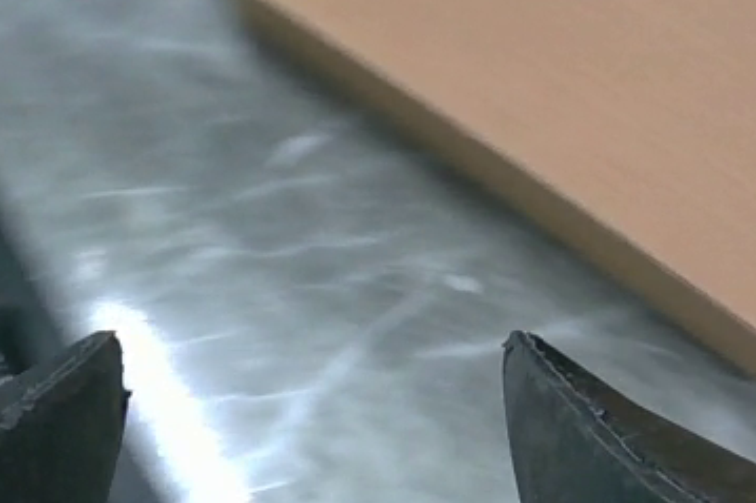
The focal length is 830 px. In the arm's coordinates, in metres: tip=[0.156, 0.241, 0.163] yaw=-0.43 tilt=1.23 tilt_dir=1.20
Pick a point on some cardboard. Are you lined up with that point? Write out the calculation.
Cardboard: at (687, 11)
Going straight down, the gripper lands at: (401, 452)
Gap right in the picture ~ 0.090 m
Gap up in the picture ~ 0.101 m
Picture right, in the arm's axes = (cos(yaw), sin(yaw)) = (cos(-0.43), sin(-0.43)) = (0.909, -0.417)
Picture up, in the arm's axes = (-sin(yaw), cos(yaw)) = (0.417, 0.909)
Move = gap right * picture right + gap up * picture up = 0.090 * (0.909, -0.417) + 0.101 * (0.417, 0.909) = (0.124, 0.054) m
Target = tip + move = (0.156, 0.241) + (0.124, 0.054) = (0.280, 0.295) m
Distance to move = sqrt(0.124**2 + 0.054**2) = 0.135 m
Lined up (within 0.02 m)? 0.135 >= 0.02, so no
